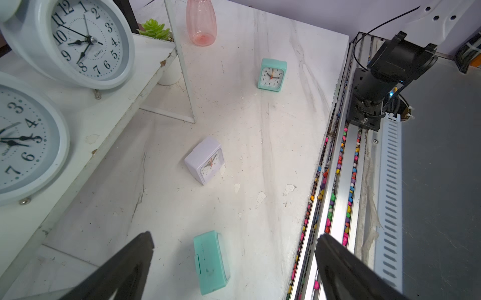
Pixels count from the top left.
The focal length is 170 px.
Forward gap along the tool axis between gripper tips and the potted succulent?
Close to 35.4 centimeters.
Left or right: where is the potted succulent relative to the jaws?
Hmm, left.
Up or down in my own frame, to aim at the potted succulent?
Shift up.
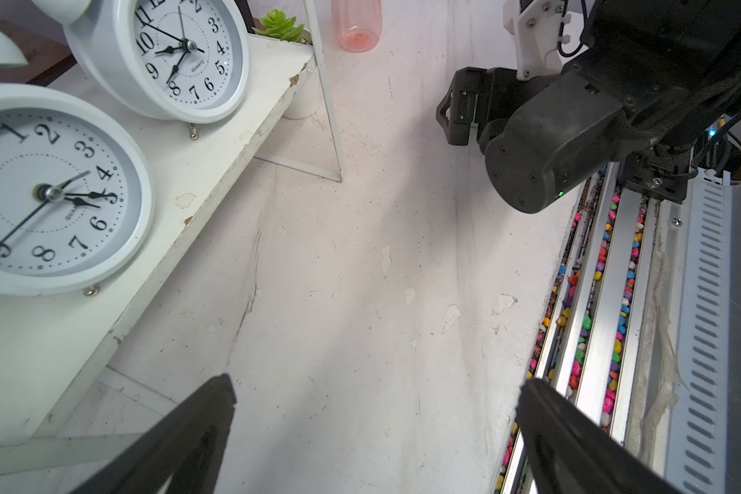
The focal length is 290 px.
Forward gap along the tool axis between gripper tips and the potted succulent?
Close to 37.5 centimeters.
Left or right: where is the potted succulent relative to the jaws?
Hmm, left.
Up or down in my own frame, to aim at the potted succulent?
Shift up.
